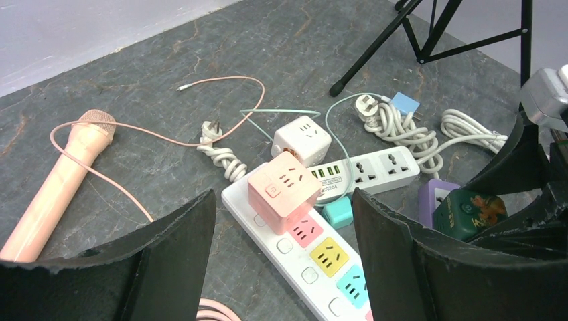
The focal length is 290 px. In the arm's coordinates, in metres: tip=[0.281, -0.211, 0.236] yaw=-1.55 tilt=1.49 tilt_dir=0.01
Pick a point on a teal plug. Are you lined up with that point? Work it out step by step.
Teal plug: at (337, 212)
Going straight down, the gripper lands at: (275, 288)
Error right in the picture ≈ 0.073 m
Error up in the picture ≈ 0.079 m
Picture right, in the arm's axes = (cos(yaw), sin(yaw)) = (cos(-1.55), sin(-1.55)) = (0.021, -1.000)
Picture up, in the arm's axes = (-sin(yaw), cos(yaw)) = (1.000, 0.021)
Move = error right · picture right + error up · picture up = 0.073 · (0.021, -1.000) + 0.079 · (1.000, 0.021) = (0.081, -0.071) m
Target = tip + move = (0.281, -0.211) + (0.081, -0.071) = (0.362, -0.282) m
Length of the move = √(0.081² + (-0.071)²) = 0.108 m
Lined up (within 0.02 m)? 0.108 ≥ 0.02, so no
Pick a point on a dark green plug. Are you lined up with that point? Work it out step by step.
Dark green plug: at (470, 210)
Going straight down, the gripper lands at: (275, 288)
Error right in the picture ≈ 0.202 m
Error up in the picture ≈ 0.059 m
Picture right, in the arm's axes = (cos(yaw), sin(yaw)) = (cos(-1.55), sin(-1.55)) = (0.021, -1.000)
Picture up, in the arm's axes = (-sin(yaw), cos(yaw)) = (1.000, 0.021)
Move = error right · picture right + error up · picture up = 0.202 · (0.021, -1.000) + 0.059 · (1.000, 0.021) = (0.063, -0.201) m
Target = tip + move = (0.281, -0.211) + (0.063, -0.201) = (0.344, -0.412) m
Length of the move = √(0.063² + (-0.201)²) = 0.211 m
Lined up (within 0.02 m)? 0.211 ≥ 0.02, so no
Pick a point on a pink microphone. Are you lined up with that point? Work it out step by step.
Pink microphone: at (89, 136)
Going straight down, the gripper lands at: (275, 288)
Error right in the picture ≈ -0.245 m
Error up in the picture ≈ 0.171 m
Picture right, in the arm's axes = (cos(yaw), sin(yaw)) = (cos(-1.55), sin(-1.55)) = (0.021, -1.000)
Picture up, in the arm's axes = (-sin(yaw), cos(yaw)) = (1.000, 0.021)
Move = error right · picture right + error up · picture up = -0.245 · (0.021, -1.000) + 0.171 · (1.000, 0.021) = (0.166, 0.249) m
Target = tip + move = (0.281, -0.211) + (0.166, 0.249) = (0.447, 0.038) m
Length of the move = √(0.166² + 0.249²) = 0.299 m
Lined up (within 0.02 m)? 0.299 ≥ 0.02, so no
